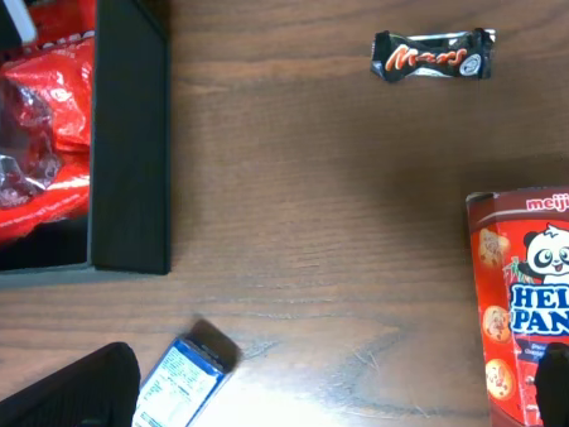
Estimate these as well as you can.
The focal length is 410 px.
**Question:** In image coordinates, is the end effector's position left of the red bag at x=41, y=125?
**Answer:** no

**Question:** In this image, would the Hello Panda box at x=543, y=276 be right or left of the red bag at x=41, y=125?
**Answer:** right

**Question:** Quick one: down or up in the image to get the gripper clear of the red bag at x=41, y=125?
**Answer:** down

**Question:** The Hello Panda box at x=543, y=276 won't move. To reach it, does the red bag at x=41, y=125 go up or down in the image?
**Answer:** down

